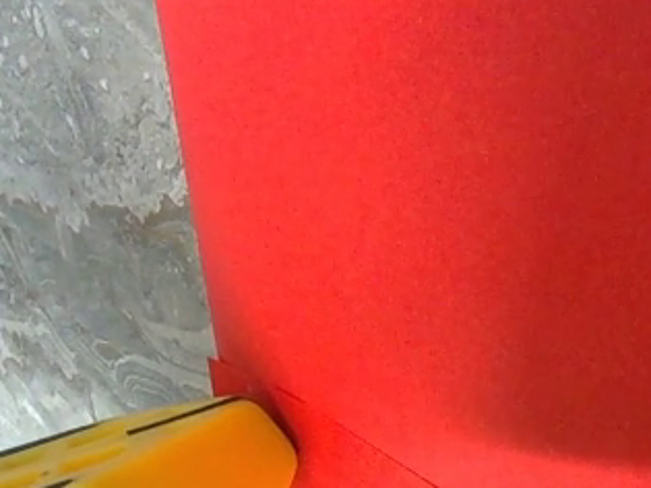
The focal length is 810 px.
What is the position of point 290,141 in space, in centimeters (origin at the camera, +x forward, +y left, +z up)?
(11.5, 0.4, 1.4)

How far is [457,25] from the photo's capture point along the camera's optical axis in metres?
0.085

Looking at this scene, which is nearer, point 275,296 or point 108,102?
point 275,296

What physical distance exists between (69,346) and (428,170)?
0.540ft

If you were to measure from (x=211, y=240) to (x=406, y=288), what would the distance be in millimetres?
48

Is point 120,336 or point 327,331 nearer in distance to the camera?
point 327,331

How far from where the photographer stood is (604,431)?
0.085 metres

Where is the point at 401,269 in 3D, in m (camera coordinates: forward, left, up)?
(0.105, -0.010, -0.003)

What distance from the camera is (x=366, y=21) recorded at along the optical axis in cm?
9.5

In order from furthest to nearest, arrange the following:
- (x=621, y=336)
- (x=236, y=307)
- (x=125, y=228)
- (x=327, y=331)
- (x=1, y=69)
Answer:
(x=1, y=69) → (x=125, y=228) → (x=236, y=307) → (x=327, y=331) → (x=621, y=336)

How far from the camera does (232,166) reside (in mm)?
129

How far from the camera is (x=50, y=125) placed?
186 millimetres

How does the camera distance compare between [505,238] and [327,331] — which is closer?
[505,238]

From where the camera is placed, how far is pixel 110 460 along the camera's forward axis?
0.127 m

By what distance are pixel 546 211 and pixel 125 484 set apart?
0.075 meters

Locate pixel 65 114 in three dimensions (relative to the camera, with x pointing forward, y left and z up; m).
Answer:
(0.177, 0.051, 0.025)

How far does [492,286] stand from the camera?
93mm

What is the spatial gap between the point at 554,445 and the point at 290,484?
0.236 ft

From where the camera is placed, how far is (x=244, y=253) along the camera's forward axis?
0.442 ft

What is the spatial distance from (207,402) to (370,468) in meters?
0.037

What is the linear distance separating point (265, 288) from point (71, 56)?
63 millimetres

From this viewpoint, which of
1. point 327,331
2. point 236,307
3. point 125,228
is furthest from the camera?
point 125,228

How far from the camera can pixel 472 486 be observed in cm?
10.8
